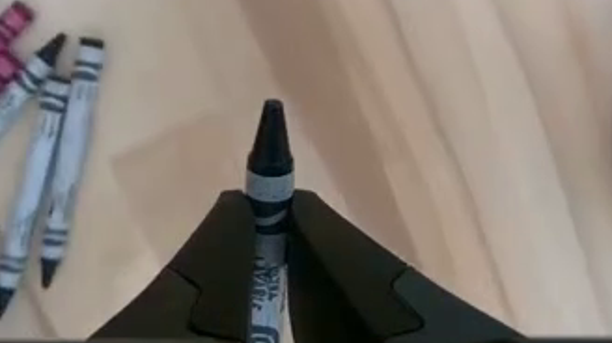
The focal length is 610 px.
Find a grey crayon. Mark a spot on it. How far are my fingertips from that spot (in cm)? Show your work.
Where the fingertips would meet: at (277, 214), depth ≈ 10.9 cm
Grey crayon: at (90, 60), depth ≈ 20.6 cm
Forward = object depth − fingertip depth = 20.6 − 10.9 = 9.7 cm
Right of the fingertips ≈ -5.4 cm
Down from the fingertips ≈ -3.6 cm
Straight-line distance = √(forward² + right² + down²) = √(9.7² + (-5.4)² + (-3.6)²) = 11.7 cm
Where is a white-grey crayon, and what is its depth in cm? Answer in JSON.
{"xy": [56, 90], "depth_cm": 20.6}
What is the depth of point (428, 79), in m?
0.226
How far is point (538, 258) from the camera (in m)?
0.243
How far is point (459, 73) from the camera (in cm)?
22.7
